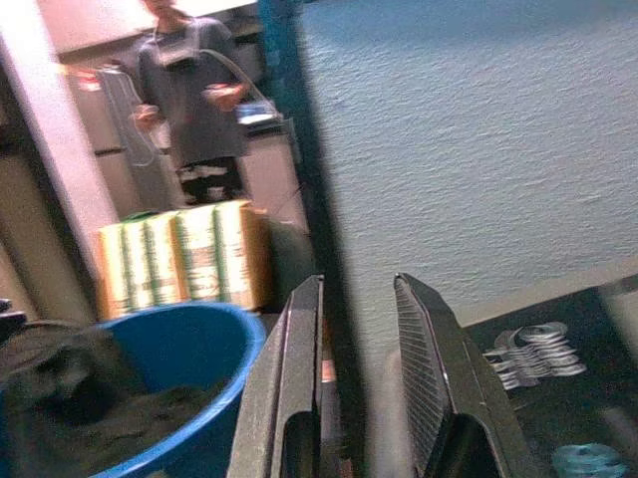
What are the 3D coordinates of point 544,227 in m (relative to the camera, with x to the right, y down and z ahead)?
(0.170, -0.006, 0.303)

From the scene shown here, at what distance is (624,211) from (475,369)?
298mm

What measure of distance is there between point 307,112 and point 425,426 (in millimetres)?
254

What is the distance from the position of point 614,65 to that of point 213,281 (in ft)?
1.801

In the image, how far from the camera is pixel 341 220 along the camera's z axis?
315 mm

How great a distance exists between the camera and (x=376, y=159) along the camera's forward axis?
300mm

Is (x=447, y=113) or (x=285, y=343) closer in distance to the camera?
(x=285, y=343)

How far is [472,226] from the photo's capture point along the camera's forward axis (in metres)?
0.308

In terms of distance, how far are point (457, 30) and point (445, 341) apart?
25.9 centimetres

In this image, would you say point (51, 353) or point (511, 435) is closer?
point (511, 435)

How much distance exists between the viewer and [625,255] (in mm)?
299

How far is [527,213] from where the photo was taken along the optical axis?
0.990 ft

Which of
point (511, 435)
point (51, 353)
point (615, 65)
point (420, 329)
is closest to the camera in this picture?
point (511, 435)

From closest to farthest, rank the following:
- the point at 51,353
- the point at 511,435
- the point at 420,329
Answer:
the point at 511,435 → the point at 420,329 → the point at 51,353

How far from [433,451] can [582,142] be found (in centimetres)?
29.0

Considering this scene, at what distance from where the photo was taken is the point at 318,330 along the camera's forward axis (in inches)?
3.25

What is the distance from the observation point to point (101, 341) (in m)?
0.559

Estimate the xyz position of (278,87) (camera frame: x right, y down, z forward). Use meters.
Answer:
(-0.029, -0.107, 0.291)

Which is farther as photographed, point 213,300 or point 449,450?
point 213,300

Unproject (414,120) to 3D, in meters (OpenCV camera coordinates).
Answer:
(0.069, -0.083, 0.291)

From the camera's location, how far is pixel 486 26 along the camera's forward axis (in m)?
0.270

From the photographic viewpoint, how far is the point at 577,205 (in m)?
0.296

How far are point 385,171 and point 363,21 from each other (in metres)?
0.104
